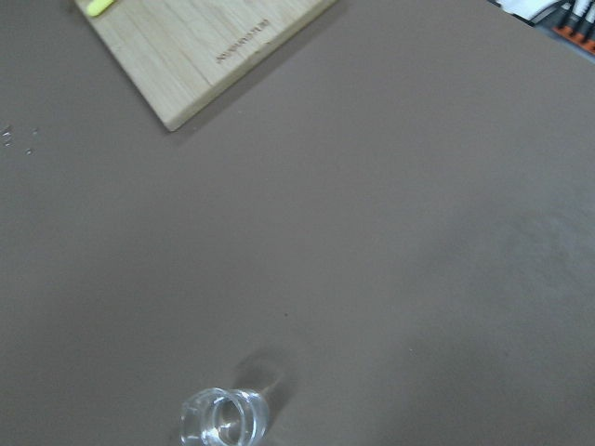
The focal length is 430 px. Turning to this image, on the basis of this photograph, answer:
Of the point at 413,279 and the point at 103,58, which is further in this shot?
the point at 103,58

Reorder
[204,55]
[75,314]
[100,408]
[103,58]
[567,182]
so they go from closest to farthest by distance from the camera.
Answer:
[567,182] → [100,408] → [75,314] → [204,55] → [103,58]

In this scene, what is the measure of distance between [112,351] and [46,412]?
0.271 feet

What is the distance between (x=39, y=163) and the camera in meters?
0.501

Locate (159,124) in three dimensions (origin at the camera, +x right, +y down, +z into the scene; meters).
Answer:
(-0.153, -0.107, 0.474)

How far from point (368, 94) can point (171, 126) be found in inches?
8.21

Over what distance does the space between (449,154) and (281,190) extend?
0.156 metres

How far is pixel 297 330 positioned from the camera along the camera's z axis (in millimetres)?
363

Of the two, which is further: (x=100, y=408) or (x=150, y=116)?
(x=150, y=116)

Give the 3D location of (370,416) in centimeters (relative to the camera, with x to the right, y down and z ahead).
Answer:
(5.5, 14.9, 32.8)

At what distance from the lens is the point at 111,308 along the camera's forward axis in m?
0.415

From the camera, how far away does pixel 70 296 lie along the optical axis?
1.412 ft

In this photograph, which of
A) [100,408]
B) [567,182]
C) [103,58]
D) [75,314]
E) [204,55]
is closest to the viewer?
[567,182]

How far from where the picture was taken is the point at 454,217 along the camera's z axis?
36.1 centimetres

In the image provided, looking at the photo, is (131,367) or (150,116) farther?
(150,116)

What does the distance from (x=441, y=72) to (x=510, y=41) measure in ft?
0.224

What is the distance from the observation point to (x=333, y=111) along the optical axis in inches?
16.70

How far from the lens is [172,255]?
41.7cm

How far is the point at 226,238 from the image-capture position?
0.408 meters

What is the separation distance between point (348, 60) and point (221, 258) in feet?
0.776

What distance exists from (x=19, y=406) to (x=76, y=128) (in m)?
0.301

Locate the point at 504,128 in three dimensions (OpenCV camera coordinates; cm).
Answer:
(18.0, -8.1, 37.5)

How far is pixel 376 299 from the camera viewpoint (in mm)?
355
